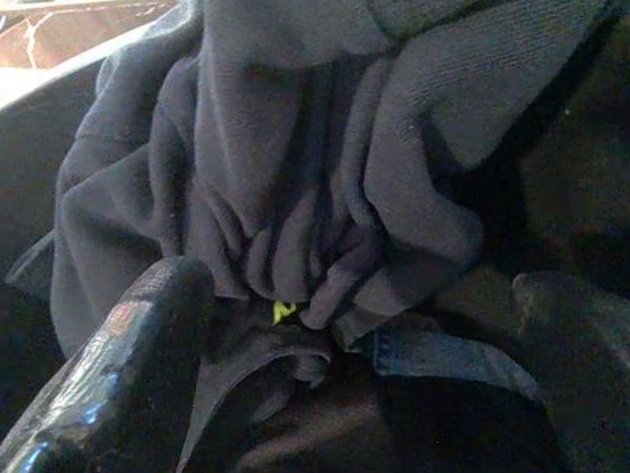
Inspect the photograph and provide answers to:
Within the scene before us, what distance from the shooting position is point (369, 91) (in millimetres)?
110

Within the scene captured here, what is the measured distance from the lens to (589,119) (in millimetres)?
119

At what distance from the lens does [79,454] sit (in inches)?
2.11

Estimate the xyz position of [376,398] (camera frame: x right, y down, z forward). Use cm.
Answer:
(2.6, 7.0, 19.9)

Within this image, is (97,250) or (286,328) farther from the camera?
(286,328)

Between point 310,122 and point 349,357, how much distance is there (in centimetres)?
12.9

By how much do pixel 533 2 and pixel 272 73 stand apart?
0.177 ft

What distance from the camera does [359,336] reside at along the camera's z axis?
228mm

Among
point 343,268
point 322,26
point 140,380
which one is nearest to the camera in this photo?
point 140,380

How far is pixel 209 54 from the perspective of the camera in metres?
0.101

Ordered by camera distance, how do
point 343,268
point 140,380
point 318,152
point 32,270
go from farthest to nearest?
point 32,270 > point 343,268 > point 318,152 > point 140,380

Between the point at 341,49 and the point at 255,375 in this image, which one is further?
the point at 255,375

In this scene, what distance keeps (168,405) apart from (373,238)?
89 mm

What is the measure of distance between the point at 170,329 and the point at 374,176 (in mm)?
72

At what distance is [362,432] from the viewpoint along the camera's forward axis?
0.186 m

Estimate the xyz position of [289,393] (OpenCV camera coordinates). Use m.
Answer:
(-0.011, 0.066, 0.195)

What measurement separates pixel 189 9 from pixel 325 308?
11.2 centimetres

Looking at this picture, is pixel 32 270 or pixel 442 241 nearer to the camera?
pixel 442 241

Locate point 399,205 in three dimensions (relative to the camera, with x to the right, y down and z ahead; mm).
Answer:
(24, -9, 130)

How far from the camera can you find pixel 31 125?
19.3cm

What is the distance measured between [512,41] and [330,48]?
0.036 meters

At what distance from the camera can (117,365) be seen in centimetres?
6.3

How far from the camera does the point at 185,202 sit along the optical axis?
0.142 m
